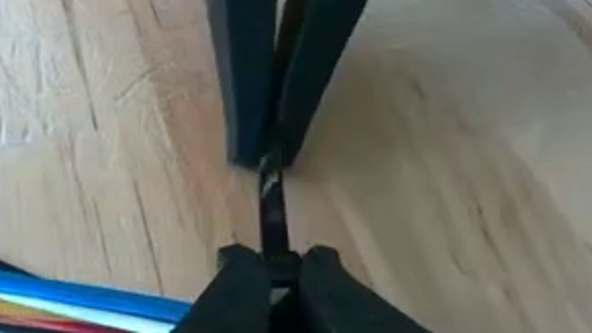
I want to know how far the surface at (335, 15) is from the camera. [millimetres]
132 mm.

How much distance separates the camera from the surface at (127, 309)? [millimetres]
110 mm.

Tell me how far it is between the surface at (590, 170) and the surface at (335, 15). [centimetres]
6.5 cm.

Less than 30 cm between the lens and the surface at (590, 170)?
Yes.

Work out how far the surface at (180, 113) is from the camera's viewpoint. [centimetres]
15.1 cm.

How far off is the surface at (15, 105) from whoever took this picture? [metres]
0.148 m.

